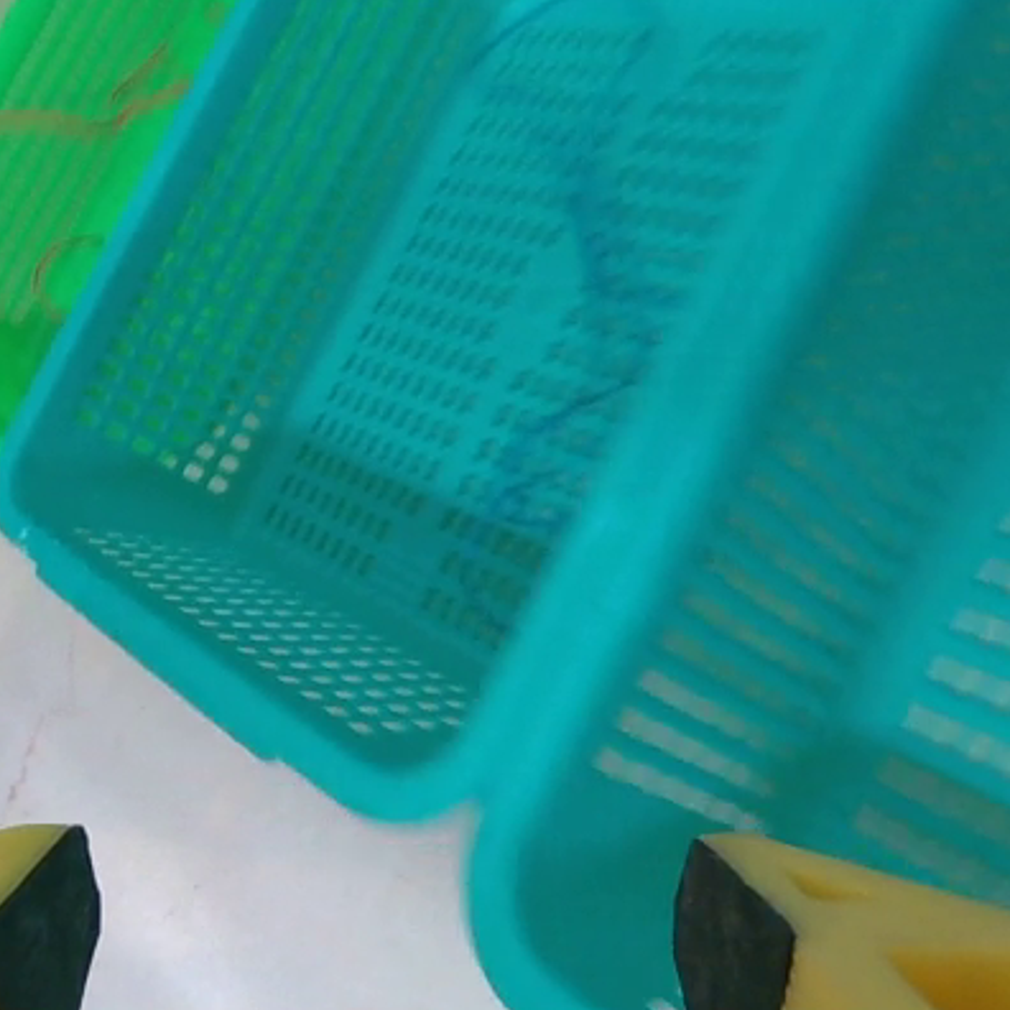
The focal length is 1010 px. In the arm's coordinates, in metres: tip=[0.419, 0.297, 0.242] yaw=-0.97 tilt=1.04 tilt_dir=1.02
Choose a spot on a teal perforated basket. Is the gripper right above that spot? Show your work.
Teal perforated basket: pixel (562, 417)
Going straight down, the gripper lands at: (876, 949)
Gap right in the image ~ -0.072 m
Gap up in the image ~ 0.183 m
Image right, in the arm's axes = (cos(yaw), sin(yaw)) = (cos(-0.97), sin(-0.97)) = (0.565, -0.825)
Image up, in the arm's axes = (-sin(yaw), cos(yaw)) = (0.825, 0.565)
Move = gap right * image right + gap up * image up = -0.072 * (0.565, -0.825) + 0.183 * (0.825, 0.565) = (0.110, 0.163) m
Goal = tip + move = (0.419, 0.297) + (0.110, 0.163) = (0.529, 0.460) m
Length of the move = sqrt(0.110**2 + 0.163**2) = 0.197 m
Lined up (within 0.02 m)? 0.197 >= 0.02, so no
